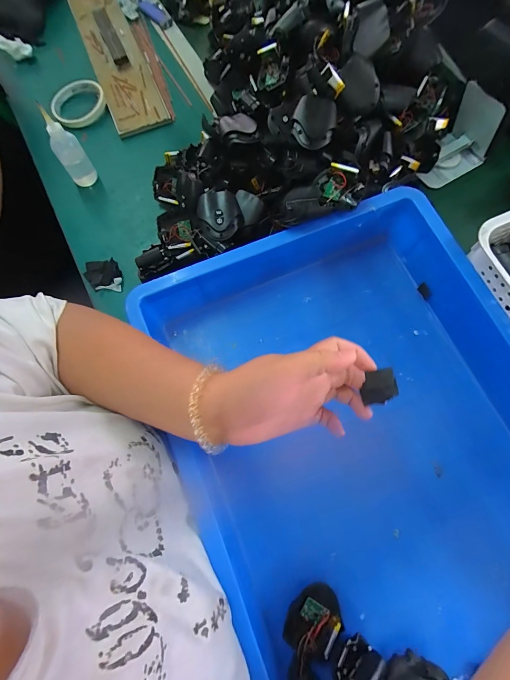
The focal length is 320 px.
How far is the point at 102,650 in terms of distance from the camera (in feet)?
0.59

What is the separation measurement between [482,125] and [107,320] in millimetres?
613

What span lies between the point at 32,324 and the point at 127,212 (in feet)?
0.94

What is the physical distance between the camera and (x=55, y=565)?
7.14 inches

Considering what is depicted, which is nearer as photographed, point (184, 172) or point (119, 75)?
point (184, 172)

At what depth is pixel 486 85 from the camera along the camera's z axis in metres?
0.44

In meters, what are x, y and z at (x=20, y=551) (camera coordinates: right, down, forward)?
(-0.129, 0.117, 0.174)

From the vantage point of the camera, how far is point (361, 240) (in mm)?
435

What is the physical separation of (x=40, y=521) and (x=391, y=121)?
0.54m

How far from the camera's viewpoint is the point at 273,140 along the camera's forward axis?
0.45 metres

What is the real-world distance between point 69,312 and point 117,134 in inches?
15.29

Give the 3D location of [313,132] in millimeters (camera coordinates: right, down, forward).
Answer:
(70, -251, 381)

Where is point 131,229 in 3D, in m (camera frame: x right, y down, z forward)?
(-0.185, -0.167, 0.474)

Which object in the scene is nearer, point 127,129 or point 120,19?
point 127,129

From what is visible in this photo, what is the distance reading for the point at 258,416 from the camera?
223 mm

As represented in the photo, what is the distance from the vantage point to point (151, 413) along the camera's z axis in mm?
260

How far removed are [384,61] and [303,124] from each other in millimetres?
158

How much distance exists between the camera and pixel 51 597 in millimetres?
171

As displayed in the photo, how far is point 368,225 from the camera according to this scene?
1.331 ft

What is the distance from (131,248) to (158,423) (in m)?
0.30

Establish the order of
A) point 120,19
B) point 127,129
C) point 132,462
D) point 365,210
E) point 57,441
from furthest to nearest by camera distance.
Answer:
point 120,19 → point 127,129 → point 365,210 → point 132,462 → point 57,441

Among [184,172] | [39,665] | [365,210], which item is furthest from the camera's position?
[184,172]

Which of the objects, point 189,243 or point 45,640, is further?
point 189,243
